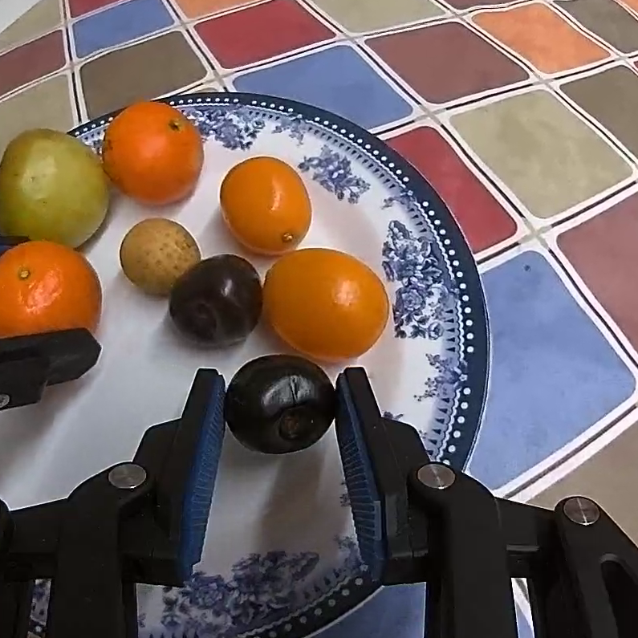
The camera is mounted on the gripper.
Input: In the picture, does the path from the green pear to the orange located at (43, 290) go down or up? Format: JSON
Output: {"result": "down"}
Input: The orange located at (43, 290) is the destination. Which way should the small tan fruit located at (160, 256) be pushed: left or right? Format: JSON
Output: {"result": "left"}
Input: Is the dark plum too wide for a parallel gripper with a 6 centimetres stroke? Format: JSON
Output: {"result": false}
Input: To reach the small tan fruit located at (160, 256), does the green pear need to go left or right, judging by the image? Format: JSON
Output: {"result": "right"}
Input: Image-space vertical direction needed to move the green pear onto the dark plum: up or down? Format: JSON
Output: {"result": "down"}
